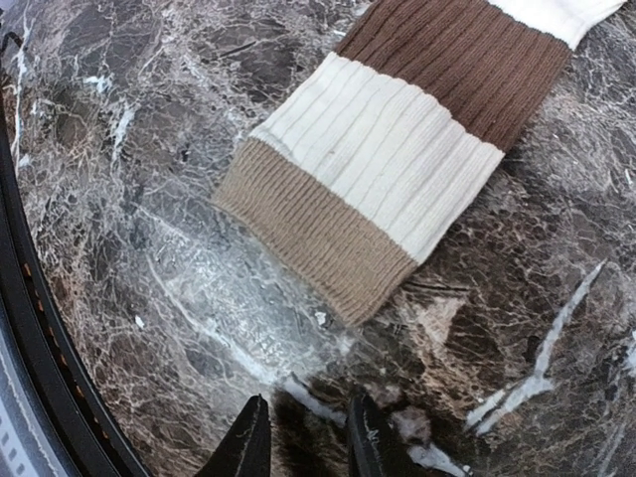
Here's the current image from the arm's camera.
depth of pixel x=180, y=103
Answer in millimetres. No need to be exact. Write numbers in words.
One hundred thirty-three millimetres.
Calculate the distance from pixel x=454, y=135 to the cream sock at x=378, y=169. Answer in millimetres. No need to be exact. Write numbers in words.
Twenty-eight millimetres.
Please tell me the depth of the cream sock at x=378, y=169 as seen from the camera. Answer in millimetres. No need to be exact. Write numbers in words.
One hundred two millimetres.
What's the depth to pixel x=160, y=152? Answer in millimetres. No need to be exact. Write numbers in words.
One hundred thirty millimetres.
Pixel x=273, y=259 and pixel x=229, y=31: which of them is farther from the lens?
Pixel x=229, y=31.
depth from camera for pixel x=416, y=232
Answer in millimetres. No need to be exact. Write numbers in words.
Ninety-six millimetres.
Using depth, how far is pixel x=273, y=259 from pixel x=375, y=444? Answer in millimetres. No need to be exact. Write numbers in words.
Sixty-five millimetres.
